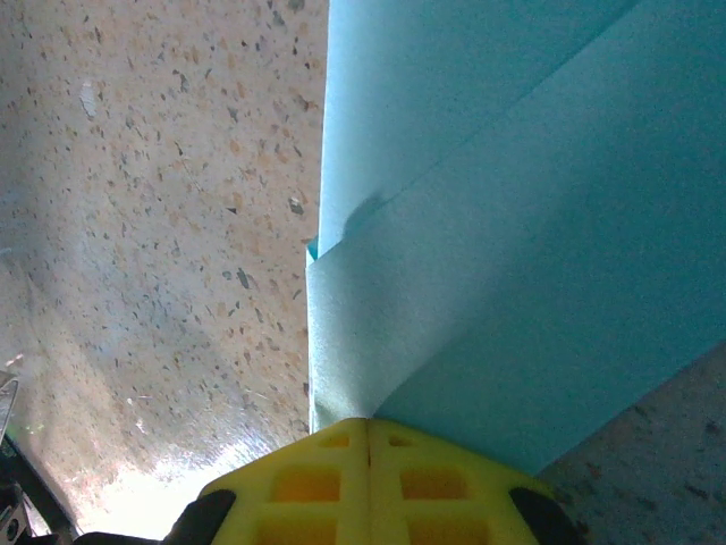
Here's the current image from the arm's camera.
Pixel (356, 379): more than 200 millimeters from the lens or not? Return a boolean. False
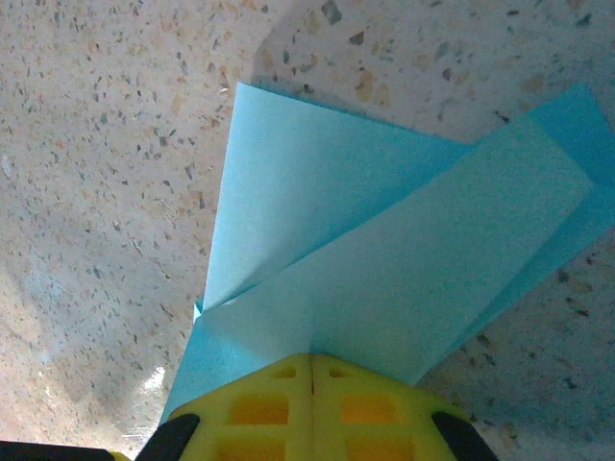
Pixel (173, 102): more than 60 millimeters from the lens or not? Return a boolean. True
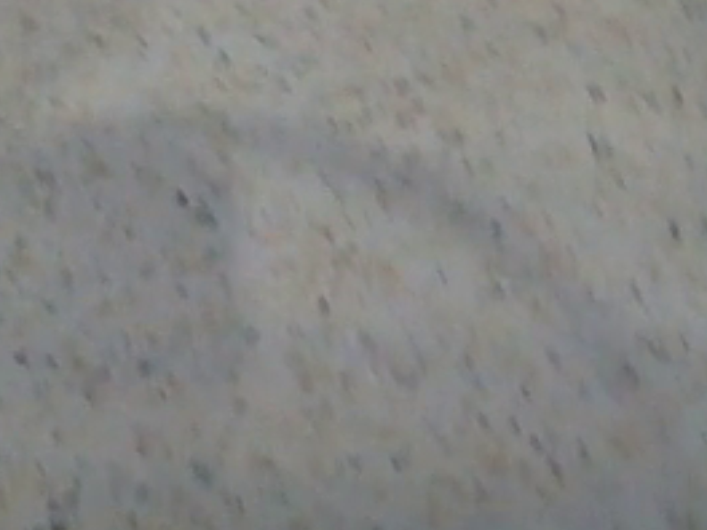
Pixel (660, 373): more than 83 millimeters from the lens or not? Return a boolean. True
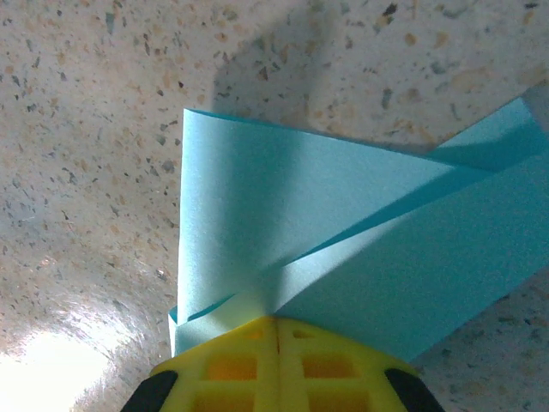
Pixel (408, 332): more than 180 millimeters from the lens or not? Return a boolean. False
